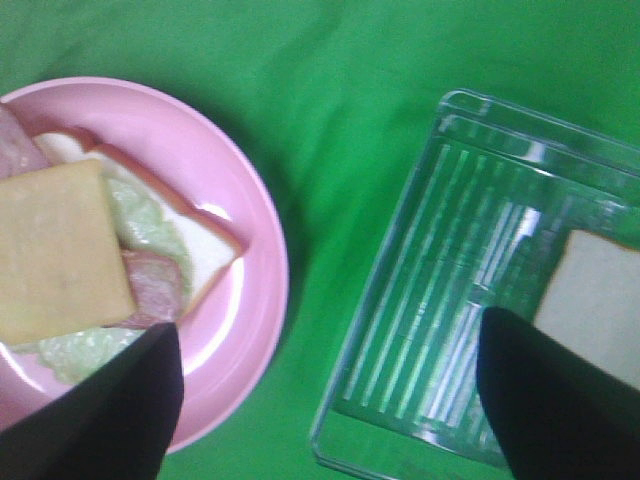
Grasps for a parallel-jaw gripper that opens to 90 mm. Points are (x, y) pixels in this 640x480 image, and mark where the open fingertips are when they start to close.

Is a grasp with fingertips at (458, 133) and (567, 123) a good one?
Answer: No

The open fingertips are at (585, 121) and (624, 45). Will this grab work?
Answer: No

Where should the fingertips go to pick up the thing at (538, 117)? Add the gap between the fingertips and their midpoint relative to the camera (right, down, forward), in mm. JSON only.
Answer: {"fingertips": [[503, 166], [528, 94]], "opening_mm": 39, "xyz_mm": [102, -48, 262]}

